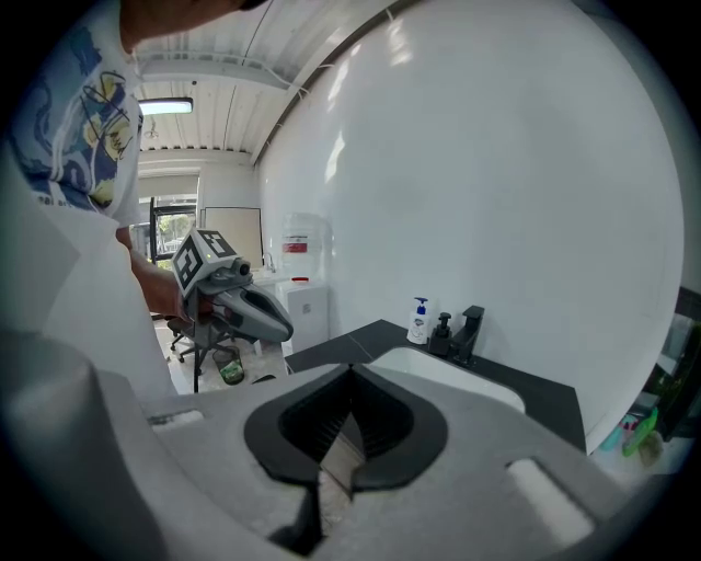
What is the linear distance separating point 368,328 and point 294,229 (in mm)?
669

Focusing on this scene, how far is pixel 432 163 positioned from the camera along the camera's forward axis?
0.48m

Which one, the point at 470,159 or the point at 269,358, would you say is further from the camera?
the point at 269,358

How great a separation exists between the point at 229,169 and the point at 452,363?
3617 millimetres

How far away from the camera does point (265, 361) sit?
4.671ft

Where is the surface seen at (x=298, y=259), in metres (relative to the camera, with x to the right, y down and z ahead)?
(-0.311, -0.131, 0.942)

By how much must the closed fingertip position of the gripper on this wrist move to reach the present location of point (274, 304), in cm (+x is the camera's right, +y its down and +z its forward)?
(-10.5, -2.0, 12.0)

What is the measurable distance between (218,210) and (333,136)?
2.33m

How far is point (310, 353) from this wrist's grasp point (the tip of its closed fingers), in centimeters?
45.6

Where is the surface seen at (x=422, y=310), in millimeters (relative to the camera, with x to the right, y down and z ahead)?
(243, 100, 538)

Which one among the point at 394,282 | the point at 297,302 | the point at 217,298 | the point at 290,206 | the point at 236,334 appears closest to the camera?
the point at 217,298

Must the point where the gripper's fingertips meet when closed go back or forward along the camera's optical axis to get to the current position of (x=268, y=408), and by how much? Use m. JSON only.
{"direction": "back", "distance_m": 0.051}

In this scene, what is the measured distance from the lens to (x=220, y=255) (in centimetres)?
18.3

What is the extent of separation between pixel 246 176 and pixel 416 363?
340.6 cm

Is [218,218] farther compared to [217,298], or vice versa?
[218,218]

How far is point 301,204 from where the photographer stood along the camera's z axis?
1.23 m

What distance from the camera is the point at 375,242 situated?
73.9cm

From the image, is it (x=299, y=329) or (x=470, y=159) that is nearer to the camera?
(x=470, y=159)

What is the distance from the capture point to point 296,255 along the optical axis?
93.2 cm

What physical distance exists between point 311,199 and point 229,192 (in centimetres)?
222.6

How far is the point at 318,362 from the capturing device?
46.5 cm

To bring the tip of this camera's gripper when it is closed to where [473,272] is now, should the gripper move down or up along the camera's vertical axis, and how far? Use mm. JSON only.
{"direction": "up", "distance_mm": 82}

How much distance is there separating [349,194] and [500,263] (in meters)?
0.74

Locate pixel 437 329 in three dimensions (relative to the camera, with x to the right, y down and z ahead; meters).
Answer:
(0.281, 0.156, 0.494)

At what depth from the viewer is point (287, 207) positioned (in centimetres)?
146.3

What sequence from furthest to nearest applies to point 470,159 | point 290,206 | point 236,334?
point 290,206
point 470,159
point 236,334

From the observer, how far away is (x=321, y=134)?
0.93 meters
